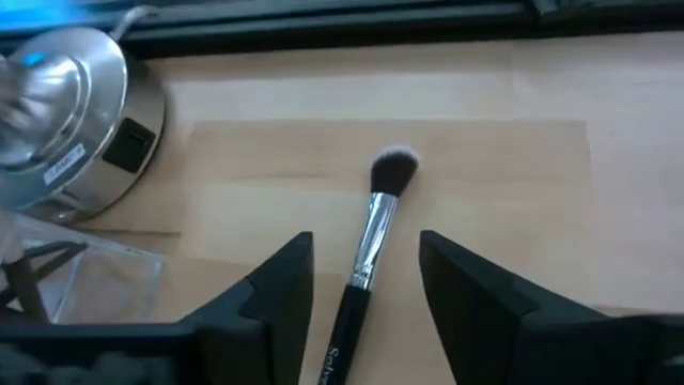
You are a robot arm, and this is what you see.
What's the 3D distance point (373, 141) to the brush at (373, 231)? Taking depth into account, point (373, 141) and the brush at (373, 231) are 52 mm apart.
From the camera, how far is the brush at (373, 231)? Measured from the camera, the brush at (373, 231) is 170 mm away.
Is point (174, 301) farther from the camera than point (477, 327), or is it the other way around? When point (174, 301) and point (477, 327) are compared by camera distance, the farther is point (174, 301).
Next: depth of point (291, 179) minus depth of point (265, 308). Relative to point (265, 308), point (291, 179) is further back by 135 mm.
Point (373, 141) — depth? The distance between the lens and point (373, 141) is 192 mm.
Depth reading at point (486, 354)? In this image, the depth of point (486, 354) is roughly 69 mm.
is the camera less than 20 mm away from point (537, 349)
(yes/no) No
